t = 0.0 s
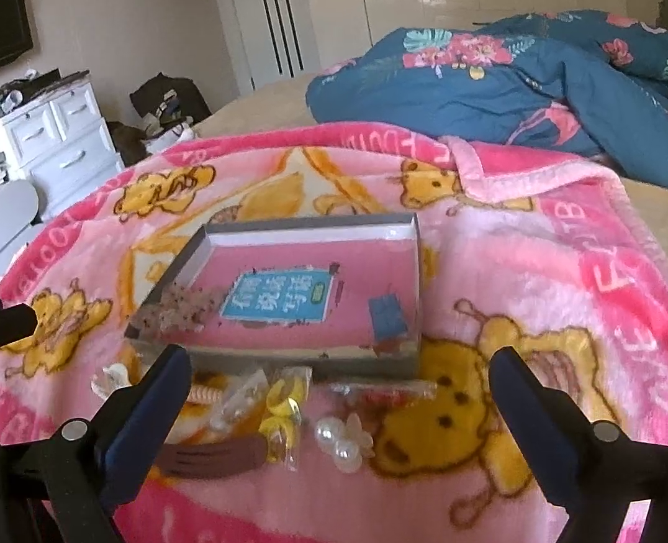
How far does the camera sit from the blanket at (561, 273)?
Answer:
approximately 14.3 in
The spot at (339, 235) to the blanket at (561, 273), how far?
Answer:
approximately 11.1 in
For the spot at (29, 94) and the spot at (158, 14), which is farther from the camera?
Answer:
the spot at (158, 14)
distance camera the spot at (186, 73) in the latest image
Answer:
approximately 100.1 in
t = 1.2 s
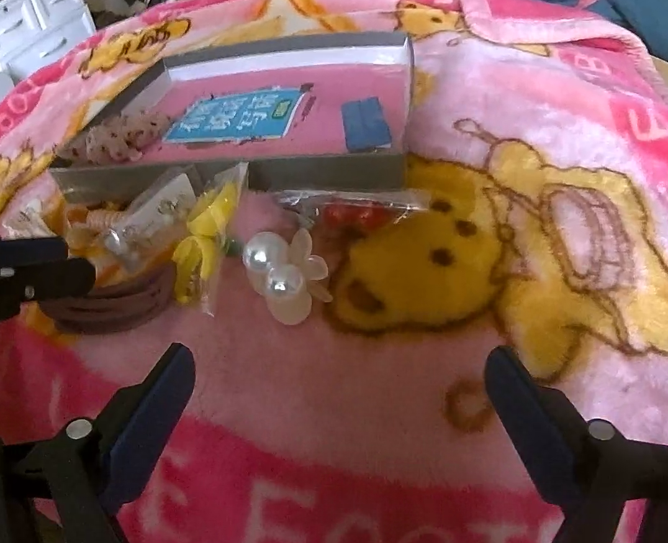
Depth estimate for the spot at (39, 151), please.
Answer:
approximately 14.8 in
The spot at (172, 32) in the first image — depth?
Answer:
approximately 89.6 in
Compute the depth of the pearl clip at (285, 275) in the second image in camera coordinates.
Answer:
approximately 6.8 in
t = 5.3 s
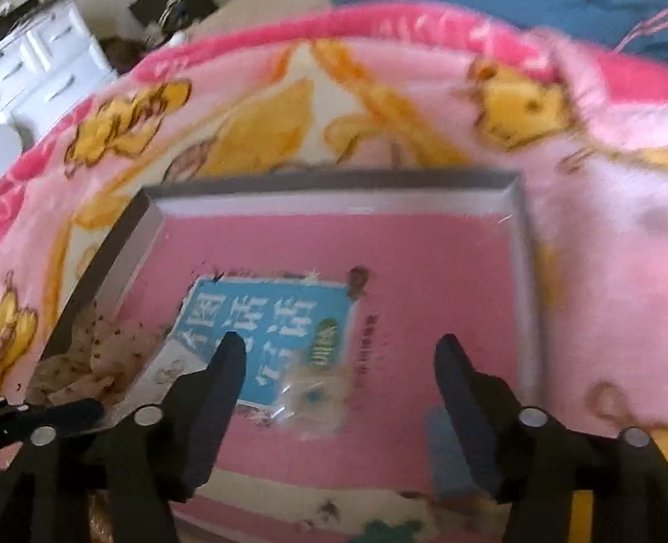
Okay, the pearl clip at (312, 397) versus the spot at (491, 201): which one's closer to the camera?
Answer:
the pearl clip at (312, 397)
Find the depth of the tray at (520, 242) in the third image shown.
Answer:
approximately 7.9 in
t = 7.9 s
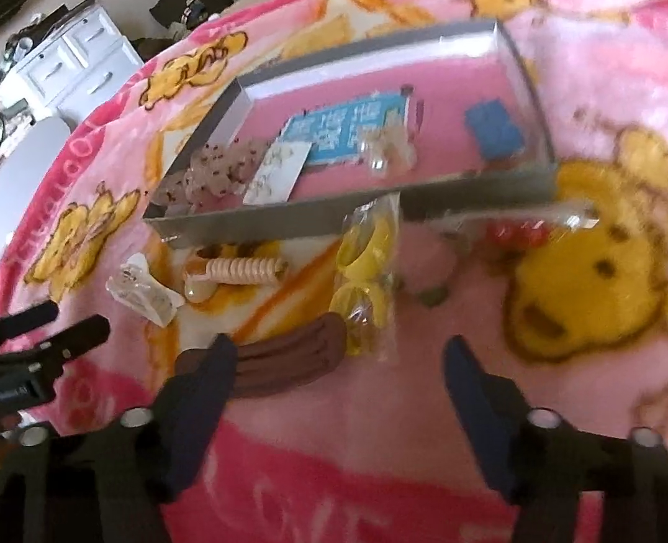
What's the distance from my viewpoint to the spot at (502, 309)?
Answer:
approximately 7.0 in
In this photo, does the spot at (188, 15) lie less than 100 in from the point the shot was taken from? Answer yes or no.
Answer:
yes
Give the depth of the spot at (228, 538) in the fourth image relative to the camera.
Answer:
approximately 6.6 in
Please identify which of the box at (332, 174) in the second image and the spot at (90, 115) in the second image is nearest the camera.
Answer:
the box at (332, 174) in the second image
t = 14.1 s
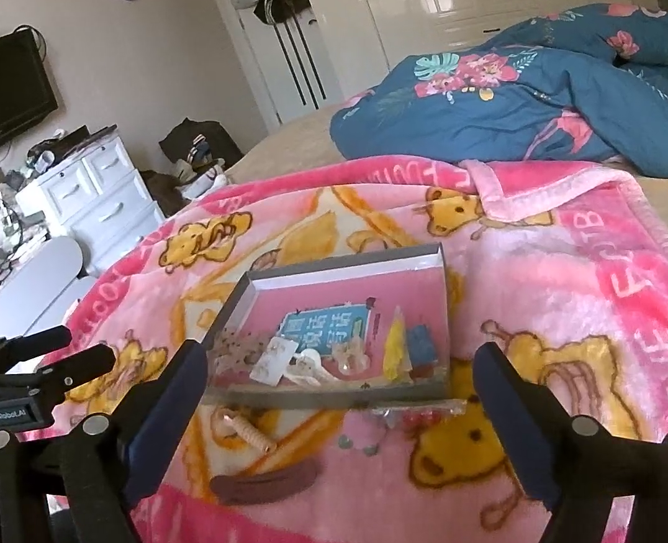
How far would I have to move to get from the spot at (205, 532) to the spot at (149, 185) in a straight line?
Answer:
approximately 71.2 in
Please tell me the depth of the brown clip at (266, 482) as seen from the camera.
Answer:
approximately 12.6 in
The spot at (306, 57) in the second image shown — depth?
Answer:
approximately 14.4 in
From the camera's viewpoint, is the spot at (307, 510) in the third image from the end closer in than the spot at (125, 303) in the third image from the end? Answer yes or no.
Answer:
yes
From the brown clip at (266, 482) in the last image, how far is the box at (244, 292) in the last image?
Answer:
approximately 12.4 in
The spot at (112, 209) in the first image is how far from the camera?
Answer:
approximately 26.8 in
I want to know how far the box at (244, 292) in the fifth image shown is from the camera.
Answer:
approximately 22.6 in
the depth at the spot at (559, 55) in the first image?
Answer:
approximately 19.1 in
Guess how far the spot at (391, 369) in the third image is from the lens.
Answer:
approximately 7.7 in
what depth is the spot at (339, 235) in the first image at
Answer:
approximately 19.7 in
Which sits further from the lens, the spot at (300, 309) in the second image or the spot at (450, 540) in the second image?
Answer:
the spot at (300, 309) in the second image
